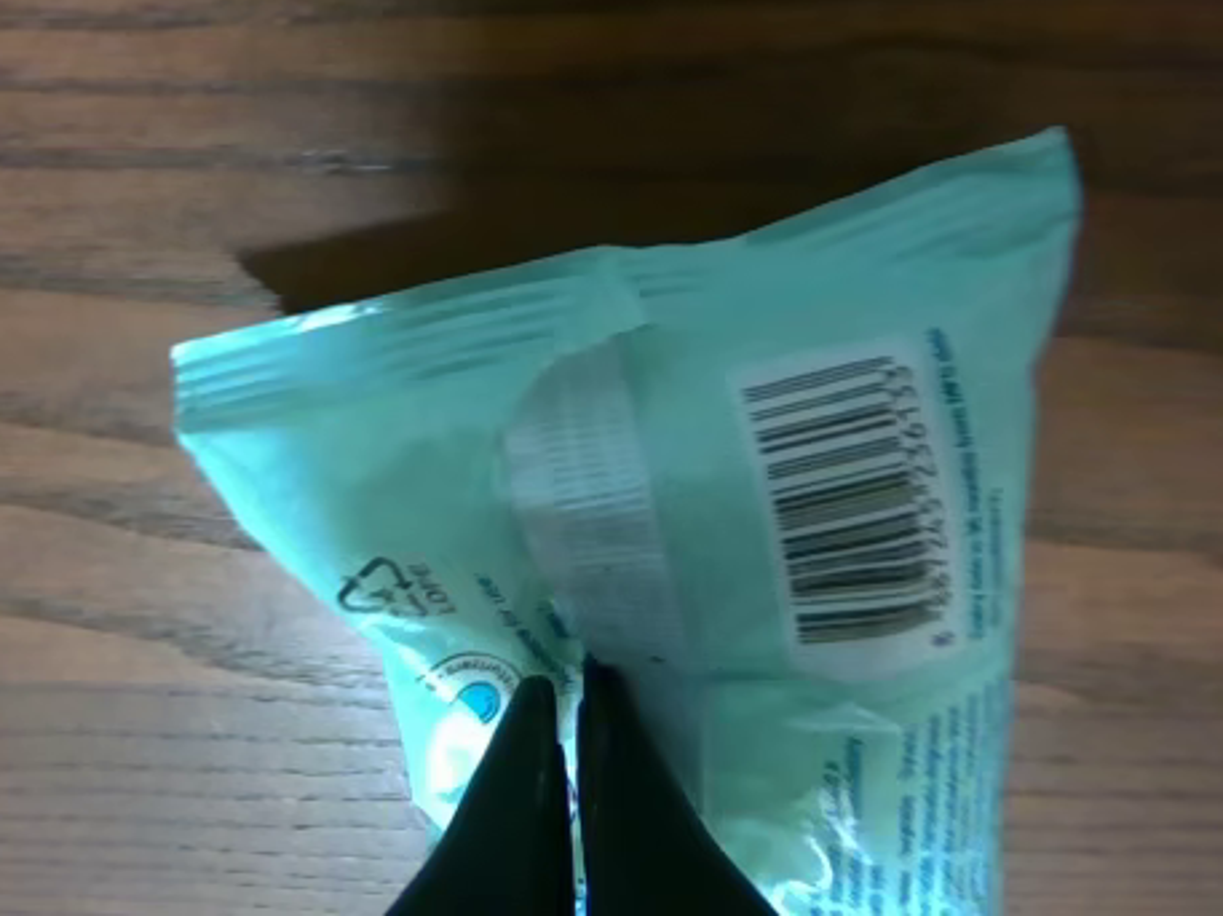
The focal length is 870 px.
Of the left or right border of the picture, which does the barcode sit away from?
left

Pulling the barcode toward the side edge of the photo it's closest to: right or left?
right

